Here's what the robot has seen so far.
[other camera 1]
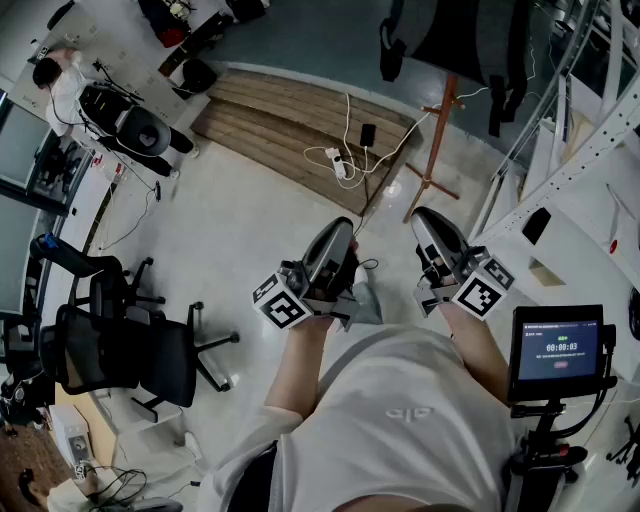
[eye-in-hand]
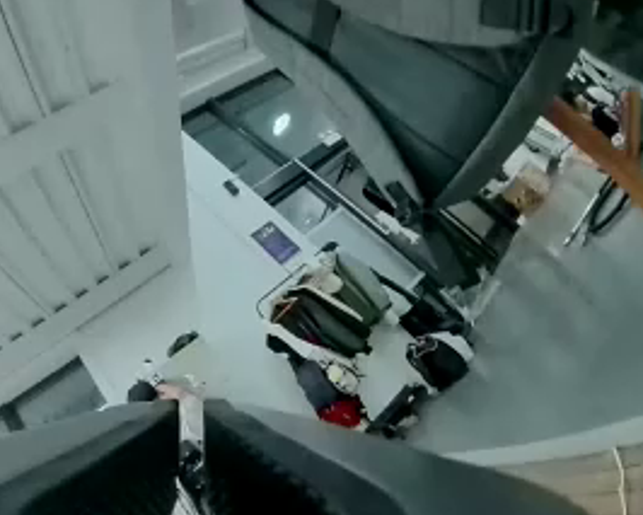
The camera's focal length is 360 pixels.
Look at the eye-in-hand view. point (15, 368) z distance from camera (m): 2.33
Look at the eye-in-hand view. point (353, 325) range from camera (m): 2.95
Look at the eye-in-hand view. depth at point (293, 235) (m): 3.77
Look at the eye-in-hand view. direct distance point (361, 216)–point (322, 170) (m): 0.82
